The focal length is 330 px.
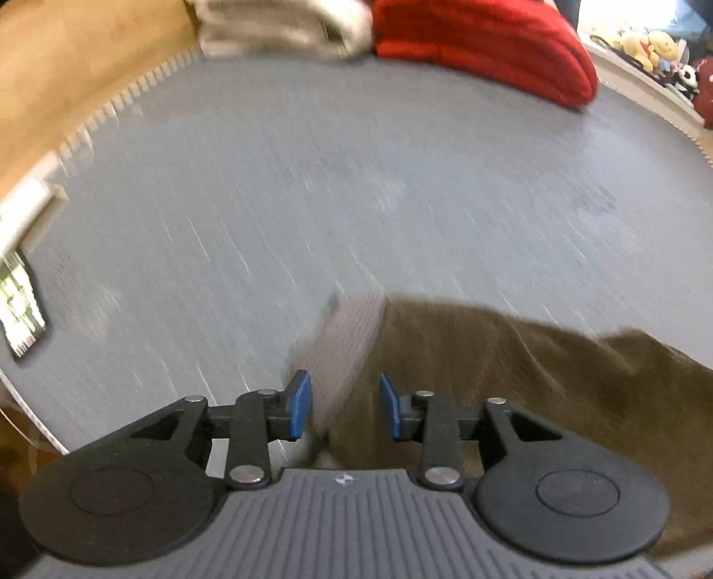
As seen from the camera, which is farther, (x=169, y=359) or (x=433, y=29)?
(x=433, y=29)

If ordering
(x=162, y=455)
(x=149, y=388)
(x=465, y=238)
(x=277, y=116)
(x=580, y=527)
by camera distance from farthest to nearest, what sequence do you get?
(x=277, y=116) → (x=465, y=238) → (x=149, y=388) → (x=162, y=455) → (x=580, y=527)

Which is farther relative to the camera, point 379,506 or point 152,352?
point 152,352

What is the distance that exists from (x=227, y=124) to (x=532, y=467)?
0.670 metres

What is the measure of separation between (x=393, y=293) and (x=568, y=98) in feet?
2.494

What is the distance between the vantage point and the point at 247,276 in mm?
363

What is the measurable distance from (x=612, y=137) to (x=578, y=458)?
0.937 metres

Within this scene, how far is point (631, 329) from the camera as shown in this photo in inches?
12.27

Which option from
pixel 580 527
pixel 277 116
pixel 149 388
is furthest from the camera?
pixel 277 116

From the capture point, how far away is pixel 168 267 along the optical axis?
37.7 cm

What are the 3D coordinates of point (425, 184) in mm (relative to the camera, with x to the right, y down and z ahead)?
(103, -169, 438)

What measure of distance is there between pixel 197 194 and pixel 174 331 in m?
0.220

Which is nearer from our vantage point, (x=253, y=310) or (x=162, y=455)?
(x=162, y=455)

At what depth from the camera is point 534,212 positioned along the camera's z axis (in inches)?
16.31

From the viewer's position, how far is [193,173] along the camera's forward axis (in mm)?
462

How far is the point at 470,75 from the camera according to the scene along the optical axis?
2.252ft

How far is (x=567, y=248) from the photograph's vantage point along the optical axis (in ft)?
1.252

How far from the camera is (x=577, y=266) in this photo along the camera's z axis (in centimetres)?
36.6

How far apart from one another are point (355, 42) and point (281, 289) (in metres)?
0.701

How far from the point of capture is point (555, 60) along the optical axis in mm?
515

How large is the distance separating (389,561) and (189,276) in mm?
389

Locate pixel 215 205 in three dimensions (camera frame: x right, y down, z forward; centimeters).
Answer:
(-18.8, -13.9, 42.3)

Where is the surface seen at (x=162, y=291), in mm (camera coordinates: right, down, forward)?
(-227, -17, 360)
